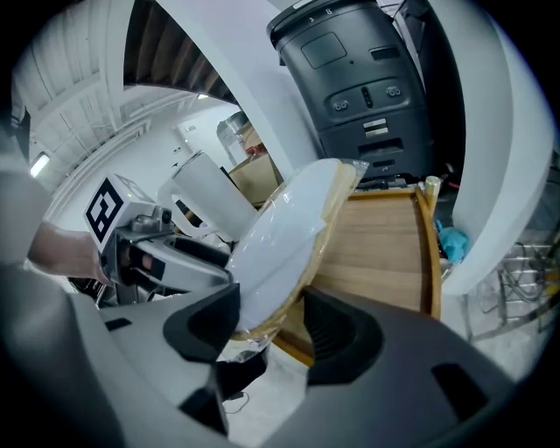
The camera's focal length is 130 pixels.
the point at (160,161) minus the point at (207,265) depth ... 186.6 cm
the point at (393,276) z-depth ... 12.6 cm
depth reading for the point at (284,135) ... 58.2 cm
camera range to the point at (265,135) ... 55.4 cm
